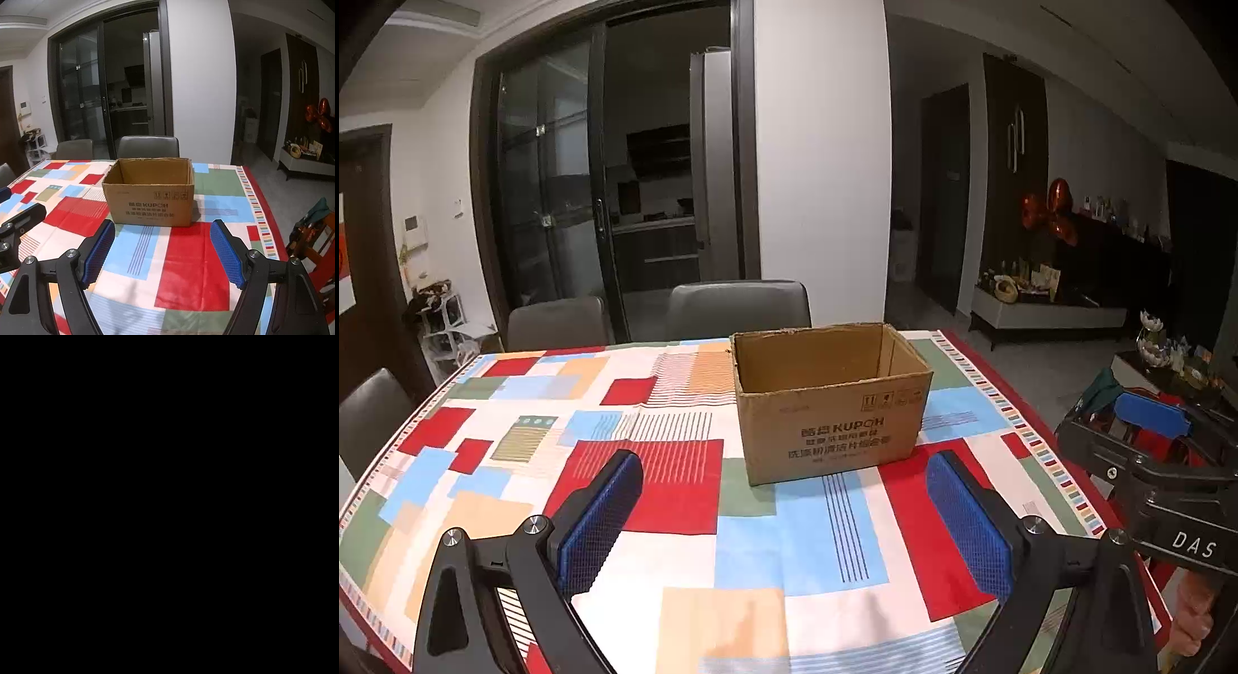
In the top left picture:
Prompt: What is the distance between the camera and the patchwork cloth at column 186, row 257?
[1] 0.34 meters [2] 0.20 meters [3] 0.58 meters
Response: 1

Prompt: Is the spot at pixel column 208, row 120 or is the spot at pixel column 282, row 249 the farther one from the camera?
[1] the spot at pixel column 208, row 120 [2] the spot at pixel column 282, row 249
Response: 1

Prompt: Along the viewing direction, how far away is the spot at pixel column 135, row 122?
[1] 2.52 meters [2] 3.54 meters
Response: 2

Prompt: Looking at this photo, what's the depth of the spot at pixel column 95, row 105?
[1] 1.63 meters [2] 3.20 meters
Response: 1

